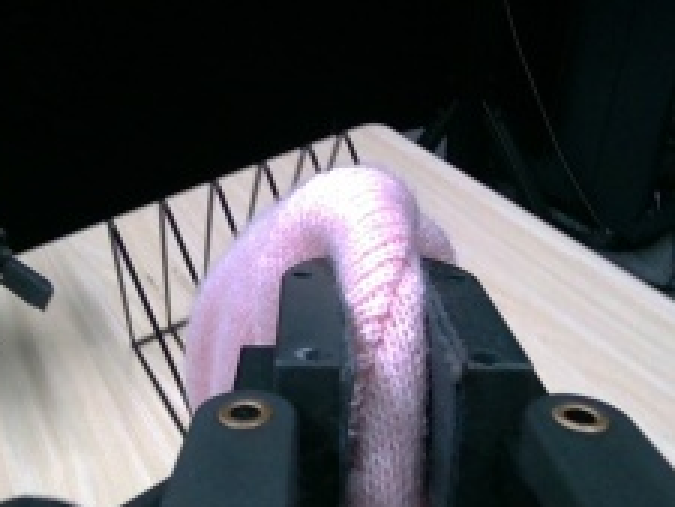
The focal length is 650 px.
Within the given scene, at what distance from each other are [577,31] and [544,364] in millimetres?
1128

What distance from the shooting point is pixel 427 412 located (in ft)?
0.286

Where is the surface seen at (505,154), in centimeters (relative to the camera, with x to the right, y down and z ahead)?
(41.2, -24.3, 163.3)

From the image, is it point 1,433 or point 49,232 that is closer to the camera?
point 1,433

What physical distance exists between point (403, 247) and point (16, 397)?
0.477 metres

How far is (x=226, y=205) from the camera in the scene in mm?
637

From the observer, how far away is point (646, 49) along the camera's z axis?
4.306 ft

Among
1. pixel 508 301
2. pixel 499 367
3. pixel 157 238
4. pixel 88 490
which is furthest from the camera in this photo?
pixel 157 238

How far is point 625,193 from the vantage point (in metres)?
1.500

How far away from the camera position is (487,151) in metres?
1.687

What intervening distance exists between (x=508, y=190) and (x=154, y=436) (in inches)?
55.92

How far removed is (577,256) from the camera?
1.923 ft

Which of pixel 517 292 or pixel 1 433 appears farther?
pixel 517 292

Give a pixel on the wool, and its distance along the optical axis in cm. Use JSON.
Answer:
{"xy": [379, 352], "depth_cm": 8.7}

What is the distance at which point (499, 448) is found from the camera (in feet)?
0.249

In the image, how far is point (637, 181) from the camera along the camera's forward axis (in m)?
1.465

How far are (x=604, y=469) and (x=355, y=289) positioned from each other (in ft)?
0.136

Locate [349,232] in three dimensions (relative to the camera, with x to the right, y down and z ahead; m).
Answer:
(0.002, -0.003, 0.103)
